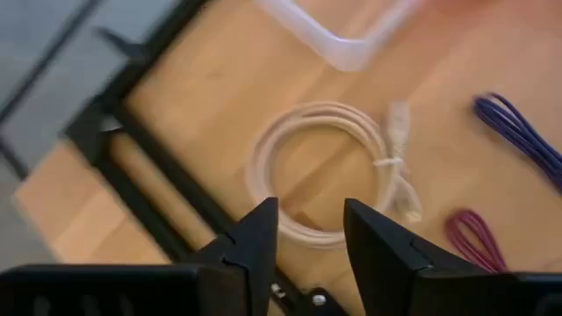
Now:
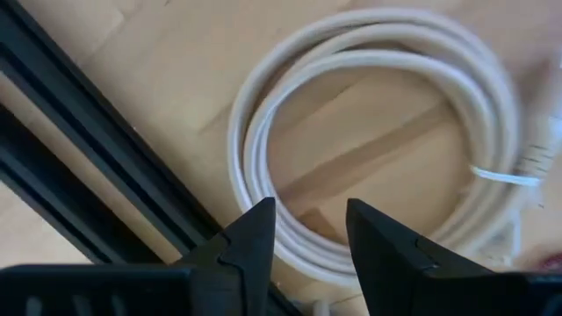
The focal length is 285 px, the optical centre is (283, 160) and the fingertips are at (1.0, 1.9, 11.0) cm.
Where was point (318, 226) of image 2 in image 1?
[305, 222]
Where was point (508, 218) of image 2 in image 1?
[396, 182]
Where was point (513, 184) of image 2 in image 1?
[391, 164]
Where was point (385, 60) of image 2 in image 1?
[317, 120]
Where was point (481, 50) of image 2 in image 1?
[356, 111]
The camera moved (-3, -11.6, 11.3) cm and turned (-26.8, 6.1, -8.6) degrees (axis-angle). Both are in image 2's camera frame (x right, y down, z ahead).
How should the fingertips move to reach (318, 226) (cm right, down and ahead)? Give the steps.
Match in image 1: (305, 222)
Lens distortion: small
With the camera's turn undone = (305, 222) rotated by (26.8, -6.1, 8.6) degrees = (275, 87)
Disparity in y = 87 − 226 = -139 px
Pixels from centre = 87 − 160 = -73 px
Depth = (focal length × move down − pixels from centre × move ahead) / disparity = (285 × (-11.6) − (-73) × 11.3) / (-139) = (-3306 − (-824.9)) / (-139) = -2481.1 / (-139) = 17.8 cm
Right of the camera = (x − centre x) × depth / focal length = (318 − 283) × 17.8 / 285 = 2.2 cm
Down from the camera = (y − centre y) × depth / focal length = (226 − 160) × 17.8 / 285 = 4.1 cm
Offset = (right, down, depth) − fingertips = (2.2, 4.1, 17.8) − (1.0, 1.9, 11.0) = (1.2, 2.2, 6.8) cm
Is that point where the fingertips would close? no
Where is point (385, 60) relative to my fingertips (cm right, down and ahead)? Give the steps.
Match in image 1: (317, 120)
Lens distortion: small
With the camera's turn undone = (317, 120) rotated by (26.8, -6.1, 8.6) degrees = (308, -32)
Disparity in y = -32 − 60 = -92 px
Pixels from centre = -32 − 160 = -192 px
Depth = (focal length × move down − pixels from centre × move ahead) / disparity = (285 × (-11.6) − (-192) × 11.3) / (-92) = (-3306 − (-2169.6)) / (-92) = -1136.4 / (-92) = 12.4 cm
Right of the camera = (x − centre x) × depth / focal length = (385 − 283) × 12.4 / 285 = 4.4 cm
Down from the camera = (y − centre y) × depth / focal length = (60 − 160) × 12.4 / 285 = -4.4 cm
Offset = (right, down, depth) − fingertips = (4.4, -4.4, 12.4) − (1.0, 1.9, 11.0) = (3.4, -6.3, 1.4) cm
Is that point where the fingertips would close? no
